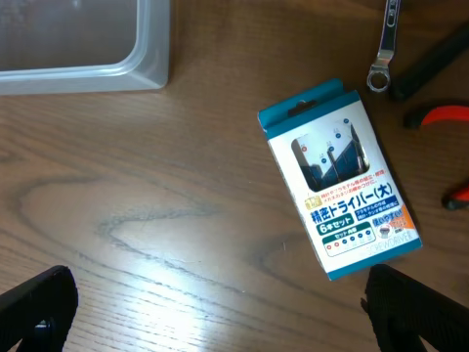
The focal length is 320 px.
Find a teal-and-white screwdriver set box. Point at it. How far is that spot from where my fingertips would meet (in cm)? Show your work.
Where the fingertips would meet: pixel (214, 291), depth ≈ 9.5 cm
Teal-and-white screwdriver set box: pixel (356, 216), depth ≈ 24.4 cm
Forward = object depth − fingertip depth = 24.4 − 9.5 = 14.9 cm
Right of the fingertips ≈ 10.9 cm
Down from the fingertips ≈ -0.2 cm
Distance = √(forward² + right² + down²) = √(14.9² + 10.9² + (-0.2)²) = 18.5 cm
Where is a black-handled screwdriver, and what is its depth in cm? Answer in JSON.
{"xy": [455, 44], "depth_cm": 24.4}
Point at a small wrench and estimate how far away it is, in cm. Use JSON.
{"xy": [379, 68], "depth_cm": 25.4}
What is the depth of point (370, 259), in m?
0.245
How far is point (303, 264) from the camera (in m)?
0.274
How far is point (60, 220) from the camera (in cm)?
29.8
